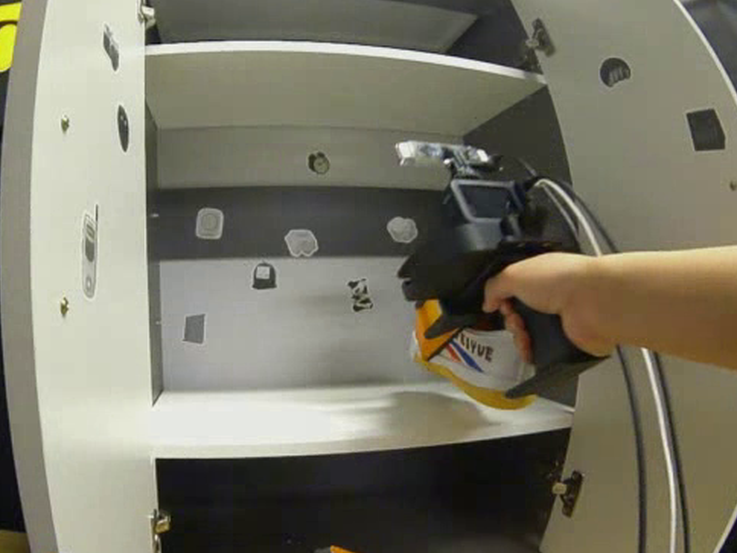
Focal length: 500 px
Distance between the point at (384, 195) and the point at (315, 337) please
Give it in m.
around 0.266 meters

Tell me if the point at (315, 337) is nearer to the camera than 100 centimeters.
yes

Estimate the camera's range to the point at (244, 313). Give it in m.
around 0.677 meters

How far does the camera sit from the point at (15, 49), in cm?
around 15.4 centimeters

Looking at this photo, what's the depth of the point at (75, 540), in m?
around 0.171 meters

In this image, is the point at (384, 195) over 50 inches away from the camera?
no

